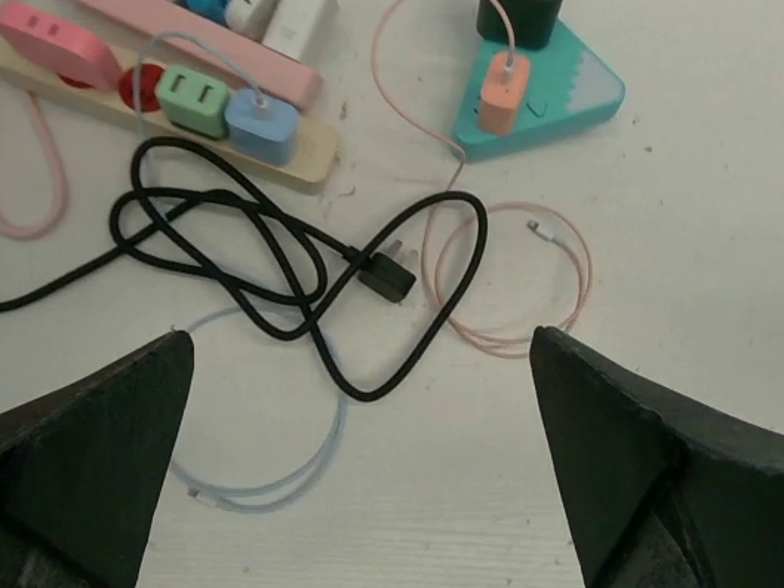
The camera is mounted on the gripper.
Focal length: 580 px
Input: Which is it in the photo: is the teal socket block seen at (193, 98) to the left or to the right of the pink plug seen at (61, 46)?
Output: right
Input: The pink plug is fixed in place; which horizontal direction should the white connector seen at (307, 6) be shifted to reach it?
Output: left
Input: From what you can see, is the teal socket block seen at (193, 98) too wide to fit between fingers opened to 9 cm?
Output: no
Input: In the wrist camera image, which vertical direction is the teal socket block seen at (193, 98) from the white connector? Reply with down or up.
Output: down
